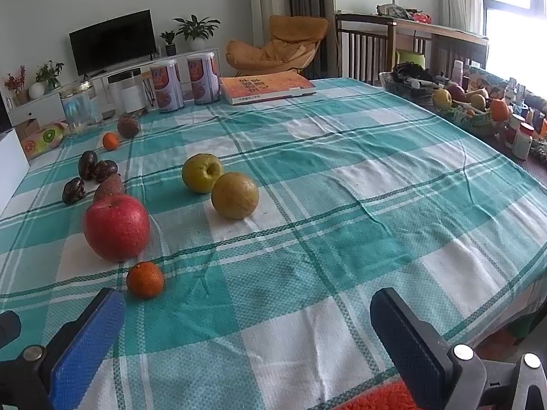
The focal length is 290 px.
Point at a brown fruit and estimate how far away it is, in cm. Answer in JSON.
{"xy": [235, 195], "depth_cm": 28.3}
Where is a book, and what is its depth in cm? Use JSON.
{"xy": [245, 89], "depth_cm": 62.7}
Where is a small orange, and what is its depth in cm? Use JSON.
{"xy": [143, 278], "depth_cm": 22.2}
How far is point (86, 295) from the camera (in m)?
0.234
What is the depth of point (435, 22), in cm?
224.0
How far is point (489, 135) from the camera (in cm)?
51.2
